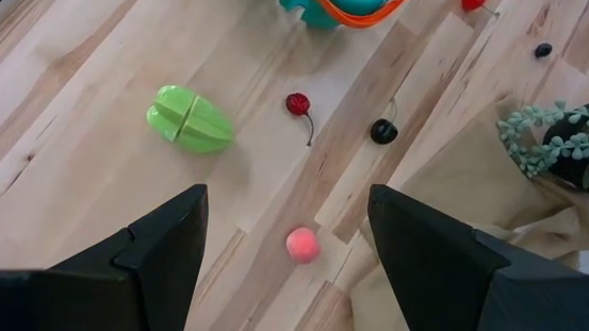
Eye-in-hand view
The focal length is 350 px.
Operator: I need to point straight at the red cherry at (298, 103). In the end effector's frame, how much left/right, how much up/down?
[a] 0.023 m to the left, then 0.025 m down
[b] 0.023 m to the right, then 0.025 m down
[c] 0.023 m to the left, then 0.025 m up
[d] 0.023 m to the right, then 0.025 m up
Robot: [b]
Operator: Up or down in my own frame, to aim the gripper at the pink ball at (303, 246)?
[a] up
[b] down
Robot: [b]
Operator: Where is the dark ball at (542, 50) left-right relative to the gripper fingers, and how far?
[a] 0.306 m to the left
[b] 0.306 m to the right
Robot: [b]
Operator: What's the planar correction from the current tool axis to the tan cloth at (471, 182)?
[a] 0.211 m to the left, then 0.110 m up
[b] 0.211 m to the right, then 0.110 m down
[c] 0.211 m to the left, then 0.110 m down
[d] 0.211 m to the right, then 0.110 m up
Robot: [b]
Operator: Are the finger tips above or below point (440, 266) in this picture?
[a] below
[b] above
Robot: [b]
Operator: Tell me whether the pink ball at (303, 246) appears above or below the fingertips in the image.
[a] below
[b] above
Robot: [a]
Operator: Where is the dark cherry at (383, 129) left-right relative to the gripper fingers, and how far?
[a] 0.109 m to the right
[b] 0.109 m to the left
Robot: [a]
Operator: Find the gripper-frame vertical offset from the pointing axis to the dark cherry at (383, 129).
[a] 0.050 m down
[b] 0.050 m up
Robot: [a]
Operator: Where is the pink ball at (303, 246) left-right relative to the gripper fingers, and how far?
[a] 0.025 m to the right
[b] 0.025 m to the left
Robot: [a]
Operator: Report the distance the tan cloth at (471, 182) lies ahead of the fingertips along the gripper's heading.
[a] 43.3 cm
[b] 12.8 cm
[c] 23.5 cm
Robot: [c]
